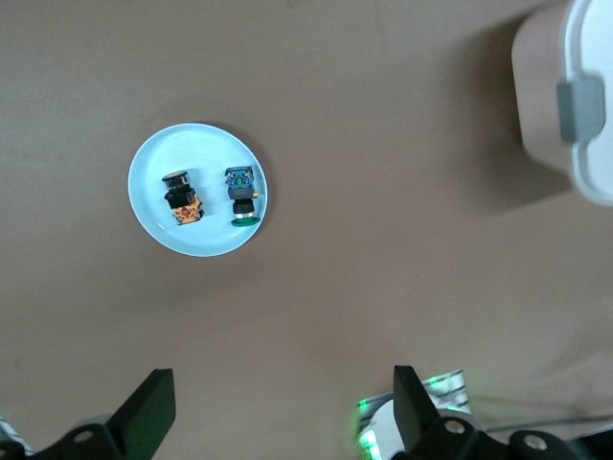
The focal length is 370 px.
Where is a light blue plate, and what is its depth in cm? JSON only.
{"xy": [198, 149], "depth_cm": 49.7}
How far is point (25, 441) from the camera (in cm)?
65.6
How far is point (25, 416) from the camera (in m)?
0.637
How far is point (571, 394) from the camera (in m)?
0.704
